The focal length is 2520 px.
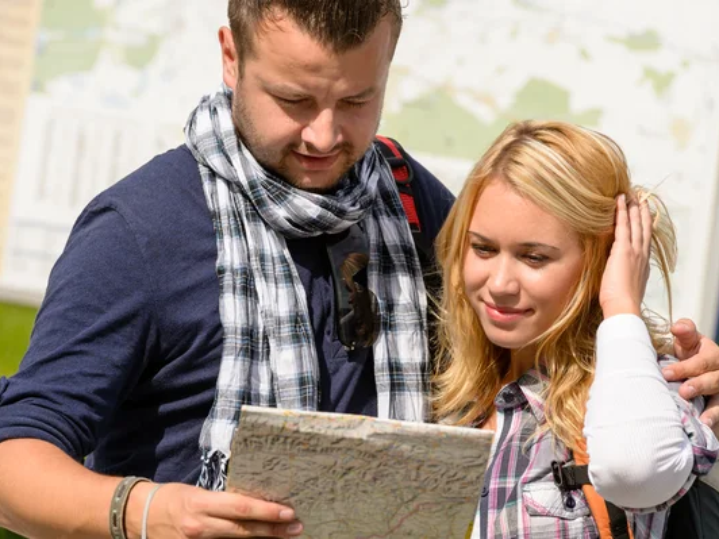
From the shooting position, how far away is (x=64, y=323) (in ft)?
14.9

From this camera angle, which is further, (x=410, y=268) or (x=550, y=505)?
(x=410, y=268)

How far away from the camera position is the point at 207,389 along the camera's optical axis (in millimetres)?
4887

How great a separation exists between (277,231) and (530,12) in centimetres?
443

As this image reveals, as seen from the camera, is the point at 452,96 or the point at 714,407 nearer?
the point at 714,407

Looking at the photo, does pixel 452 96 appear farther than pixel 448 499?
Yes

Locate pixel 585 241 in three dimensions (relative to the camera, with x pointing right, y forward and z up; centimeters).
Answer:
(45, 506, 6)

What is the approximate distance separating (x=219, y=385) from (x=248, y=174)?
47 cm

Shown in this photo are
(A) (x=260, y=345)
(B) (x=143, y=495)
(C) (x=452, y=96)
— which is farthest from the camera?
(C) (x=452, y=96)

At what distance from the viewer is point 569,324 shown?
5.12m

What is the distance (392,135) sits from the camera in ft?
31.8

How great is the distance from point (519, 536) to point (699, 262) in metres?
4.47

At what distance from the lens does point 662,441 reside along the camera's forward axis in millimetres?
4383

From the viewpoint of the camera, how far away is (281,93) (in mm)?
4863

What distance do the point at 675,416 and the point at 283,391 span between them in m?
0.81

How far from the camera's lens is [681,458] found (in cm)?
441

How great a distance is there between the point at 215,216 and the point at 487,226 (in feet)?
1.85

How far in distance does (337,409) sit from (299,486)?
102 cm

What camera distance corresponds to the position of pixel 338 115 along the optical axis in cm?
494

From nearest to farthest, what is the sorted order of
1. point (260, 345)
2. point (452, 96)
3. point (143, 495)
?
point (143, 495)
point (260, 345)
point (452, 96)

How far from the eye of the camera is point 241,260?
4.95 meters

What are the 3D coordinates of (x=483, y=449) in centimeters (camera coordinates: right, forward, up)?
(20, 399, -28)

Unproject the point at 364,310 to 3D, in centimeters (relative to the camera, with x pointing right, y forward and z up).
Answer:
(1, 516, -8)
